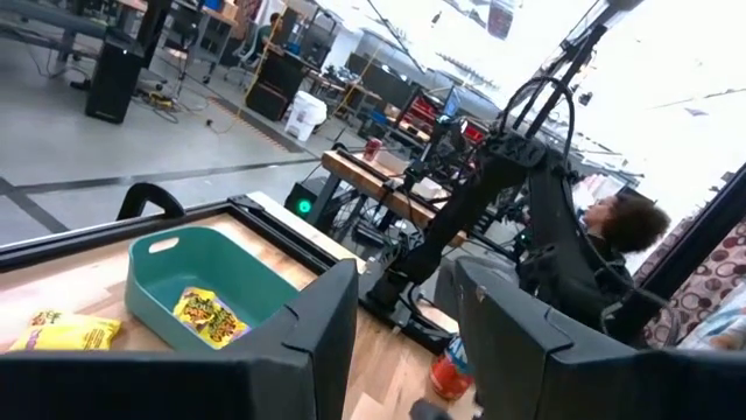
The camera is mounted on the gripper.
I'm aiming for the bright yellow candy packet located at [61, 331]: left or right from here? To bring the tool in line with the bright yellow candy packet located at [61, 331], nudge it left.
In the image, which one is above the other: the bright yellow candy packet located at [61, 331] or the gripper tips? In the image, the gripper tips are above the bright yellow candy packet located at [61, 331].
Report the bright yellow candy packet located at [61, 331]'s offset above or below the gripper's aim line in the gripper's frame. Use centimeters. On the wrist cam picture, the bright yellow candy packet located at [61, 331] is away from where the fingers aim, vertically, by 18.8 cm down.
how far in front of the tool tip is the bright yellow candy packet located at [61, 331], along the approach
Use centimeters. Only counting the approach direction, the bright yellow candy packet located at [61, 331] is forward of the fingertip plane by 21.8 cm.
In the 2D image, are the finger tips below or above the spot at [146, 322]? The finger tips appear above the spot at [146, 322] in the 2D image.
